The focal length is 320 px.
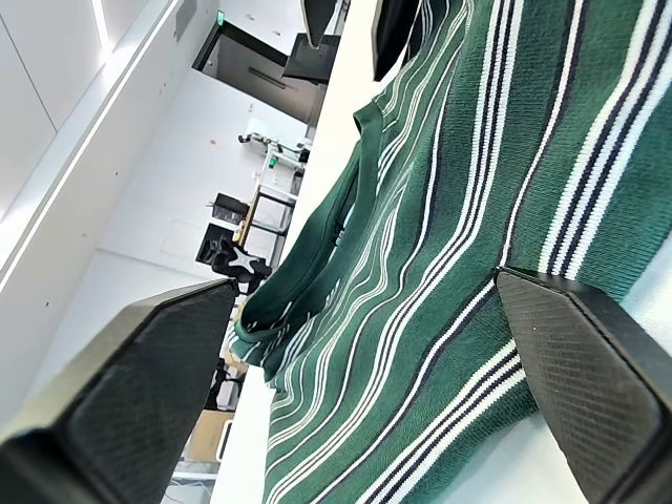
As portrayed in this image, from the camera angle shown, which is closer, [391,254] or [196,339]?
[196,339]

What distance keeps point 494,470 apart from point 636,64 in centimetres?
11.3

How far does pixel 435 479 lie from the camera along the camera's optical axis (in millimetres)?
100

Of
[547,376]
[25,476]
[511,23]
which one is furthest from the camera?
[511,23]

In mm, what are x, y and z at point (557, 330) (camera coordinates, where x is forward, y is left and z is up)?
(67, -44, -13)

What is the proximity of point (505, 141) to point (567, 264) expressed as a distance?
5.0 cm

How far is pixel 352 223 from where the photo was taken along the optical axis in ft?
0.806

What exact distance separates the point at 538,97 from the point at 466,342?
0.081 metres

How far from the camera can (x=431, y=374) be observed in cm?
11.0

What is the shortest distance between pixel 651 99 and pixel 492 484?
106 mm

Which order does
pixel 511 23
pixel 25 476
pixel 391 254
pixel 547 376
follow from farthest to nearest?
pixel 391 254
pixel 511 23
pixel 547 376
pixel 25 476

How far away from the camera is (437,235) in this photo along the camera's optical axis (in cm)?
13.1

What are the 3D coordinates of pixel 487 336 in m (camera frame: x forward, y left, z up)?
(0.098, -0.043, -0.021)

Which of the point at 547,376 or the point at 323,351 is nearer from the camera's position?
the point at 547,376

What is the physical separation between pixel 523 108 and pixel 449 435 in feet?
0.350

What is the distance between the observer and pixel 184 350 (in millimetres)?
71

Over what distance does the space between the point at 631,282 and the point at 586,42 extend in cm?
6.8

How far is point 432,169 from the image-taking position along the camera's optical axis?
13.4 centimetres

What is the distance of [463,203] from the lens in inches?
4.82

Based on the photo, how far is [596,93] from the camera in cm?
8.4

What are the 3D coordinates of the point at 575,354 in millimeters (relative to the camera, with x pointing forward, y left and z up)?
(61, -44, -17)

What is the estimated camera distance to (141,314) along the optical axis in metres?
0.064

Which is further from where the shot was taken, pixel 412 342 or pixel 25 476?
pixel 412 342
